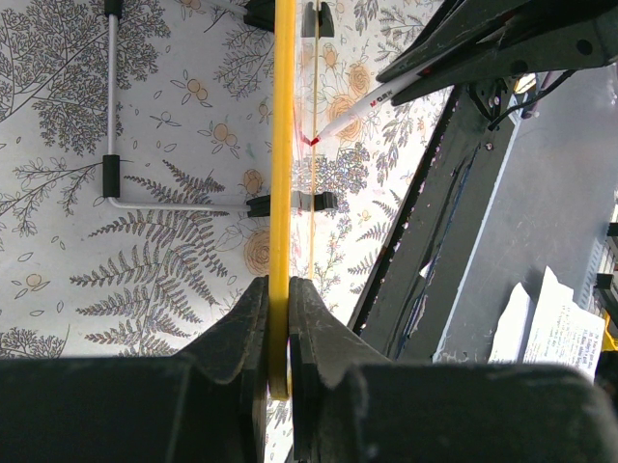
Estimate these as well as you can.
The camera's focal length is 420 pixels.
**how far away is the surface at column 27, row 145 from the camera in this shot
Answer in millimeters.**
229 millimeters

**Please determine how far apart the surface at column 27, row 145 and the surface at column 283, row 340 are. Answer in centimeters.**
21.0 centimeters

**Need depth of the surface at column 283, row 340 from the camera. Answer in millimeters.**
109 millimeters

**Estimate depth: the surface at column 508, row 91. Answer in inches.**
21.5 inches

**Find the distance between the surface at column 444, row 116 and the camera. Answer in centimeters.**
48.0 centimeters

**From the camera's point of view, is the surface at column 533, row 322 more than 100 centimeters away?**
No

